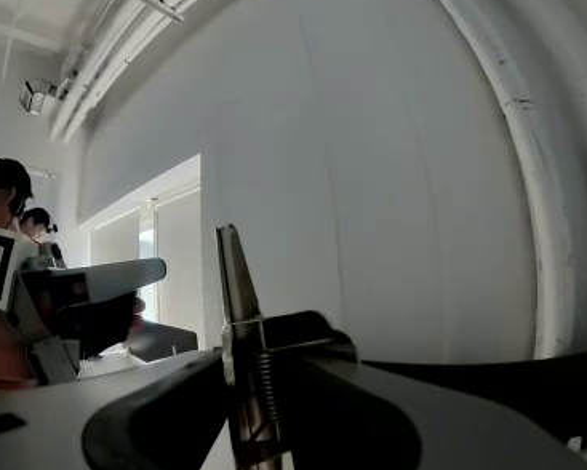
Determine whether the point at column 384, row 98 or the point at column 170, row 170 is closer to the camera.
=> The point at column 384, row 98.
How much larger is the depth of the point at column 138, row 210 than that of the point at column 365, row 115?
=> 77.6 cm.
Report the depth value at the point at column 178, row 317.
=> 119.3 cm.
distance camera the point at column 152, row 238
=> 135.9 cm.
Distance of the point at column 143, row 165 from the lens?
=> 126.3 cm.
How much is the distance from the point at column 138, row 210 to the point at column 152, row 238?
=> 31.0 cm.
